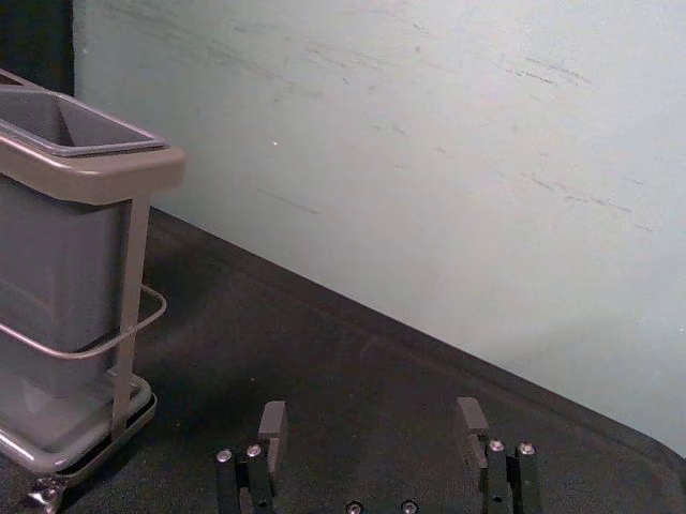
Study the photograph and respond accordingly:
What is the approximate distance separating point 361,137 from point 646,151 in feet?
1.312

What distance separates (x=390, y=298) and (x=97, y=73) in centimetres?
69.9

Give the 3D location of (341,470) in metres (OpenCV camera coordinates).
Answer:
(0.000, 0.134, 0.264)

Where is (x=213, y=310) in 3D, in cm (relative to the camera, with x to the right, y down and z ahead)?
(-10.7, 4.4, 35.2)

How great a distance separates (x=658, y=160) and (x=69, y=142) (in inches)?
26.32

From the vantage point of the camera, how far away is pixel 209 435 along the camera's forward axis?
25.7 cm

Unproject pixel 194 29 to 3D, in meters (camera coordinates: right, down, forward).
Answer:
(-0.248, -0.385, 0.703)

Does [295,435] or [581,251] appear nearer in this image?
[295,435]

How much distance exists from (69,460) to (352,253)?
0.591 meters

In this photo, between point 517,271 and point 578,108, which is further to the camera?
point 517,271

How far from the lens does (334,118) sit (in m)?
0.683

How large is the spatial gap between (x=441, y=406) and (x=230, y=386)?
166 mm

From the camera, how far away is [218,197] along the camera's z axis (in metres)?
0.806

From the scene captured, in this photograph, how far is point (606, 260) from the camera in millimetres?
627

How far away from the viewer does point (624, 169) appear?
1.900 ft

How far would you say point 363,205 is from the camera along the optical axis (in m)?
0.720

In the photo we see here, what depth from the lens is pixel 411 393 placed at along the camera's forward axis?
340mm

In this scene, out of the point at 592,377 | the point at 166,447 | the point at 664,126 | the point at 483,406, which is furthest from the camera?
the point at 592,377

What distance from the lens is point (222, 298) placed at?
0.368 meters

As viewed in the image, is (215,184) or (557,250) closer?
(557,250)

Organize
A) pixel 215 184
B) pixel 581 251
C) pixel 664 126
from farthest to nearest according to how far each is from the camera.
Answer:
pixel 215 184
pixel 581 251
pixel 664 126

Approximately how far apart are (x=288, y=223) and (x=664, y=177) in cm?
57.6

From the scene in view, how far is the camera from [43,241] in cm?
15.9
